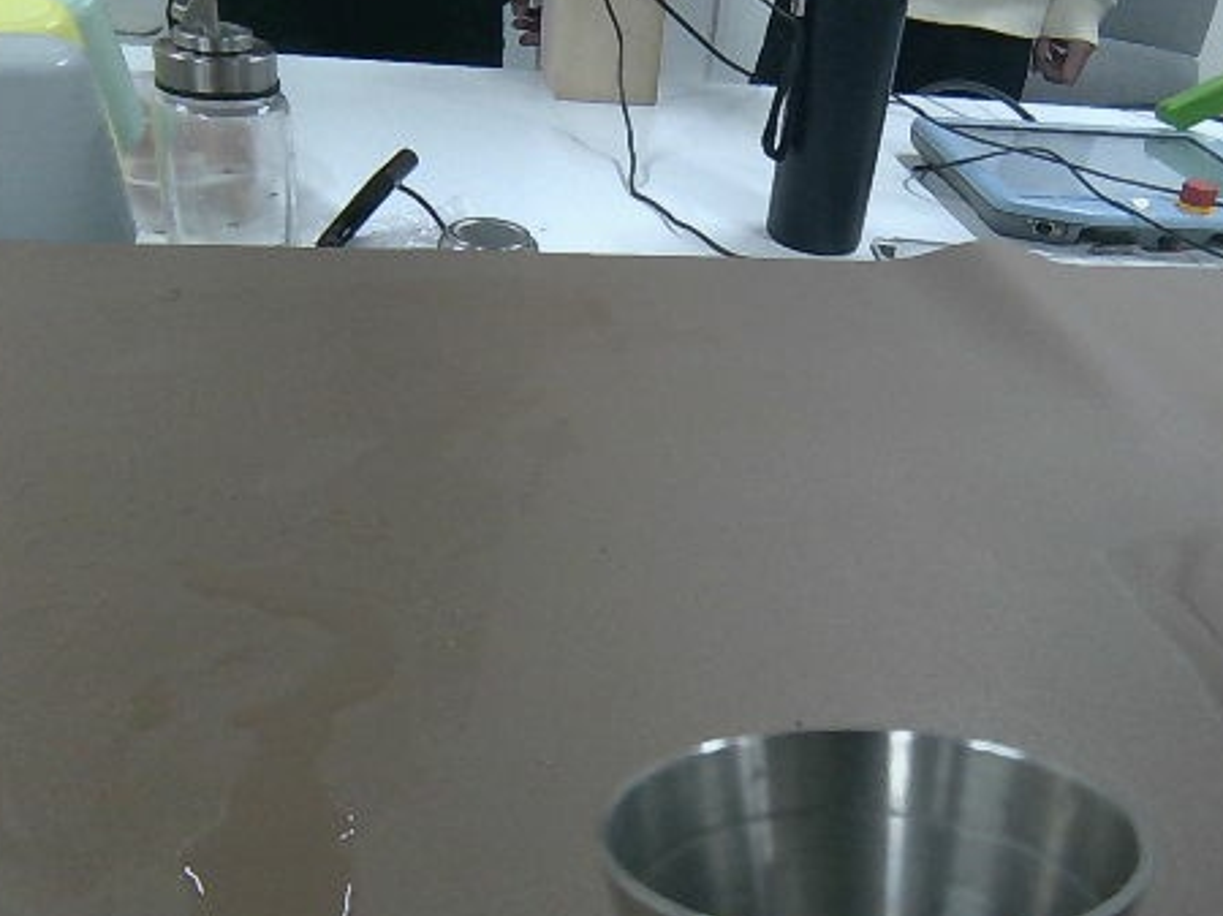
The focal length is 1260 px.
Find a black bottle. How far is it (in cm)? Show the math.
Location: (830, 115)
Edge pixels: (786, 69), (890, 90)
Size in the image = sqrt((890 - 786)^2 + (90 - 69)^2) = 106 px
Real size: about 7.1 cm
Distance from the camera = focal length * real size / size in the image = 1260 * 7.1 / 106 = 84.4 cm
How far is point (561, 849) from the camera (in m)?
0.295
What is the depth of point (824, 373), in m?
0.517
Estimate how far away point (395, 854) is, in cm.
28.6
